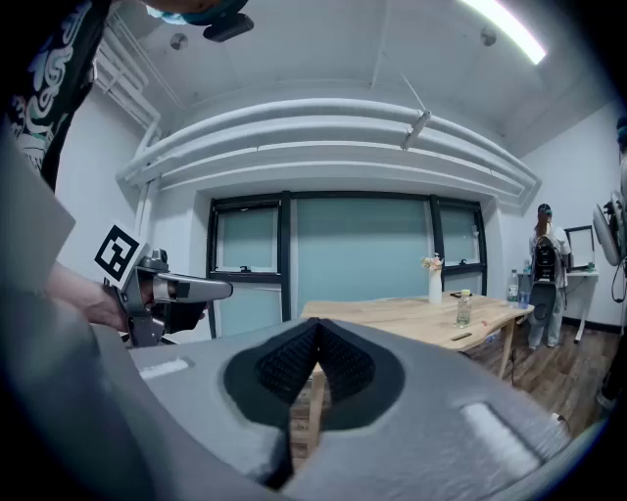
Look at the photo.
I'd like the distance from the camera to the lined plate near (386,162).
I can't see the lined plate here.

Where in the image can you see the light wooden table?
(412,316)

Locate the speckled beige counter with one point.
I don't see any speckled beige counter in this image.

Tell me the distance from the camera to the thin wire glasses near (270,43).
The camera can't see the thin wire glasses from here.

